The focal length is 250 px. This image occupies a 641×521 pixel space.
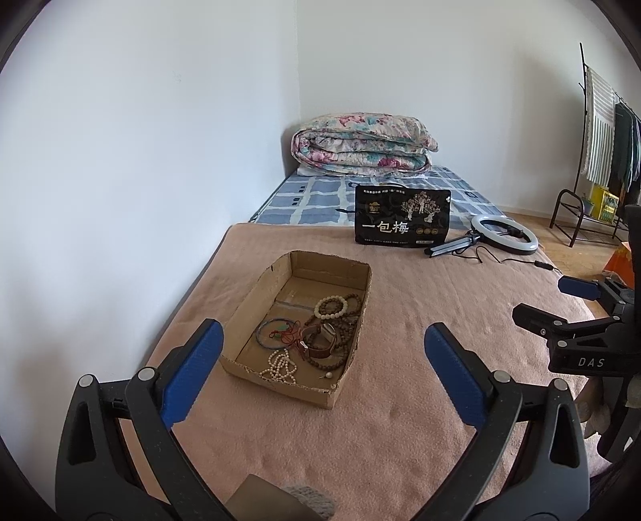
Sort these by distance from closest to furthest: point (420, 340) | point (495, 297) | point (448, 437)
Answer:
1. point (448, 437)
2. point (420, 340)
3. point (495, 297)

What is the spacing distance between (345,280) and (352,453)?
0.308m

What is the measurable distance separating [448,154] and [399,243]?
1342 mm

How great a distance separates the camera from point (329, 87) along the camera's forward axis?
53.67 inches

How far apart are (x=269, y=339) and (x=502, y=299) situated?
1.527 feet

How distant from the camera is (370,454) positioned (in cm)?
21.4

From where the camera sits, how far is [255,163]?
82.7 centimetres

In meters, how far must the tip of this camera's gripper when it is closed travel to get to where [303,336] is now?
0.246

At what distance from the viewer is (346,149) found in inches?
44.82

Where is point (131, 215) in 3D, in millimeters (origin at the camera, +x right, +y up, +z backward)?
(-307, 61, -311)

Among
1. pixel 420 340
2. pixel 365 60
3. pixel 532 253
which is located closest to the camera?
pixel 420 340

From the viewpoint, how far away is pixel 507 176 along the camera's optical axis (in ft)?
4.892

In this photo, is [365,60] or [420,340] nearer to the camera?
[420,340]

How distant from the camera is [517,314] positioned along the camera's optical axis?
146 mm

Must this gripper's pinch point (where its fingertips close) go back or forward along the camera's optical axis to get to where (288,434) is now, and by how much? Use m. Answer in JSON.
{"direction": "forward", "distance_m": 0.109}

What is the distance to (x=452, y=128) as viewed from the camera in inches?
55.21

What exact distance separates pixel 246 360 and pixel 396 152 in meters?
1.144

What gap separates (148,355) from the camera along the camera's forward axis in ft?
1.093

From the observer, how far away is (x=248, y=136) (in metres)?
0.743

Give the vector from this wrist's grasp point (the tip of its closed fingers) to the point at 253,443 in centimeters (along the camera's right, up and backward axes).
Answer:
(-8.2, -19.8, -9.6)

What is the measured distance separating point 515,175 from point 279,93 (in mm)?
1840

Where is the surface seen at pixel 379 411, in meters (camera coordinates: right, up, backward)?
(0.075, -0.204, -0.265)

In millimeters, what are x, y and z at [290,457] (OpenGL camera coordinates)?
(-36, -240, -213)

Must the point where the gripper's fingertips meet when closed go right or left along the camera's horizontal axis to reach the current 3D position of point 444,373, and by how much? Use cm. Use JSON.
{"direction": "right", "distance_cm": 5.2}

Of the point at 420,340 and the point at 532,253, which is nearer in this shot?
the point at 420,340

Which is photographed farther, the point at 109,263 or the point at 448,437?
the point at 109,263

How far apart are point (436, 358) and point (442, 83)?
1.830 metres
